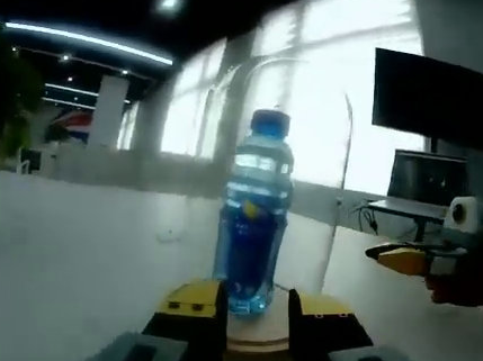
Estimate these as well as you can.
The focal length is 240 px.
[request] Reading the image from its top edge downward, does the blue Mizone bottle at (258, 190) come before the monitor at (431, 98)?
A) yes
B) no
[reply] B) no
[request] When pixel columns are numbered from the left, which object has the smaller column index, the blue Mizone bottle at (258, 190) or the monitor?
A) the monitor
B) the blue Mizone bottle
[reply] B) the blue Mizone bottle
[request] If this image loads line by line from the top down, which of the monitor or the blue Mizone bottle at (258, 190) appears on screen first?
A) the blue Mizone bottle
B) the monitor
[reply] B) the monitor
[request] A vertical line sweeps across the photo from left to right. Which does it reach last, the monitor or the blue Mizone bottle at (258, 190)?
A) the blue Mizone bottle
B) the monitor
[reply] B) the monitor
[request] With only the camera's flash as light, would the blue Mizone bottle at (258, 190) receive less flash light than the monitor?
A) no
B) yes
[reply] A) no
